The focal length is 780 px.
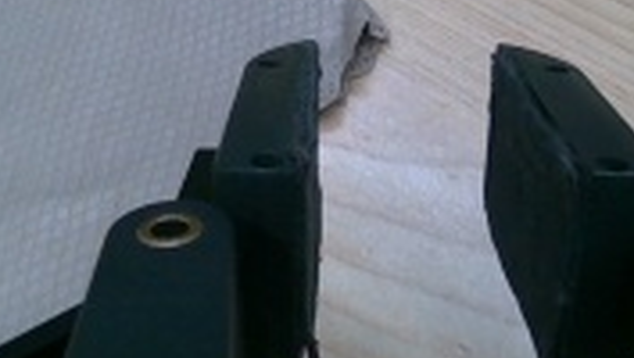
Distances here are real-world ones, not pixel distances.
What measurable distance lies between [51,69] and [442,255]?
0.10m

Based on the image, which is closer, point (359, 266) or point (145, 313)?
point (145, 313)

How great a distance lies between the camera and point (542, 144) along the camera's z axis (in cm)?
7.7

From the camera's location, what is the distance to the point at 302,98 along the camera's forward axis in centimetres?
9.2

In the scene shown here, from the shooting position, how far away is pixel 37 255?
0.525 ft

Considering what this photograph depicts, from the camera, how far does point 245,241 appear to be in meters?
0.08

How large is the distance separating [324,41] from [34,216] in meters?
0.07

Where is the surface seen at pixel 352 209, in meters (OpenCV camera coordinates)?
(0.007, 0.006, 0.160)

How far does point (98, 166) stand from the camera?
0.553ft

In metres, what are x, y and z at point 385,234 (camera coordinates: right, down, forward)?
(0.014, 0.011, 0.157)

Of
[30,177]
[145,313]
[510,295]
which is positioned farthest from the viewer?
[30,177]

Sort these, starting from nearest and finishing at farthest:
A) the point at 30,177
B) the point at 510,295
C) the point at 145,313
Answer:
the point at 145,313
the point at 510,295
the point at 30,177

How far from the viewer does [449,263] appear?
152 mm

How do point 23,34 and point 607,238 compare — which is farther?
point 23,34

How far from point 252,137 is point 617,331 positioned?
4.0 cm

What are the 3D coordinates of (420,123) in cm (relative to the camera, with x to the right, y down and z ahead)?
(2.2, -1.2, 16.7)

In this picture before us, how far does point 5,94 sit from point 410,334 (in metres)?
0.11

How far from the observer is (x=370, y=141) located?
0.17 meters

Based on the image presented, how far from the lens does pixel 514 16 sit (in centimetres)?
17.8

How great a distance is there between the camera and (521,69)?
85 mm

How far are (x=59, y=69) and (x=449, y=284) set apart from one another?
0.334ft

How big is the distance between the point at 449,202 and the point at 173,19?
0.08 metres

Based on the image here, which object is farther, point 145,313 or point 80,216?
point 80,216
